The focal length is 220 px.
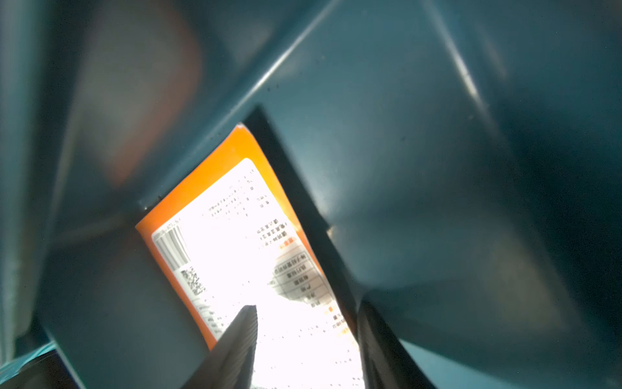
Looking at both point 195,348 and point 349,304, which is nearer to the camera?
point 349,304

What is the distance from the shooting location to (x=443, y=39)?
0.062 meters

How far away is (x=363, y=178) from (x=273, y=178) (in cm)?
3.8

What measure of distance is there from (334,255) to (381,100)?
63mm

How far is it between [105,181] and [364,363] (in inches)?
5.05

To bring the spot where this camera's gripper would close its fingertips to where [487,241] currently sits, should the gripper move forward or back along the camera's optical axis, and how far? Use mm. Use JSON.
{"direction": "back", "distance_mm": 20}

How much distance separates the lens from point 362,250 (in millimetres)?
93

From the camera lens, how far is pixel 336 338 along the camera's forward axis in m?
0.102

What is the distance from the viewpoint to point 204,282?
0.126 metres

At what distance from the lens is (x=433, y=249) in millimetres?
82

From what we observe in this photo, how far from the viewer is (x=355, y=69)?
0.239 ft

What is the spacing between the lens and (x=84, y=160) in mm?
78

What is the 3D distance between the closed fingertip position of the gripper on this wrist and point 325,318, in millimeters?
12

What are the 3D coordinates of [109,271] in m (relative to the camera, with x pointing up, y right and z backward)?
(-0.042, -0.110, -0.123)

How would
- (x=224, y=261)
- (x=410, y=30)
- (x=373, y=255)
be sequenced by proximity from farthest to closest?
(x=224, y=261), (x=373, y=255), (x=410, y=30)

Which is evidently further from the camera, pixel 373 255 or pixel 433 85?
pixel 373 255

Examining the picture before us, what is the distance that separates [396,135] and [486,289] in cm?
6.1

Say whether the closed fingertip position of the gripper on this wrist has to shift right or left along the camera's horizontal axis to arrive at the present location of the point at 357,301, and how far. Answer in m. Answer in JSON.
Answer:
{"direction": "right", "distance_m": 0.023}

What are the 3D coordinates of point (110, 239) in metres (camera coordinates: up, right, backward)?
(-0.026, -0.113, -0.127)

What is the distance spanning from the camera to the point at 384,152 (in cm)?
7.8

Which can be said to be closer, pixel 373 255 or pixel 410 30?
pixel 410 30

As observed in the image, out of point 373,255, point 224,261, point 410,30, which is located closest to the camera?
point 410,30

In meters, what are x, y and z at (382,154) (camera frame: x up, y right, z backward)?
(0.012, 0.028, -0.079)

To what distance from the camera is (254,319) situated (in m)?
0.086

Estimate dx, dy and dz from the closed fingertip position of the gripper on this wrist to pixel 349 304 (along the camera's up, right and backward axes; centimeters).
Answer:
(0.2, 2.0, -0.6)

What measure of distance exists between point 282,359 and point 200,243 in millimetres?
73

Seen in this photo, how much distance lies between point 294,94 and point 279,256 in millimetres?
67
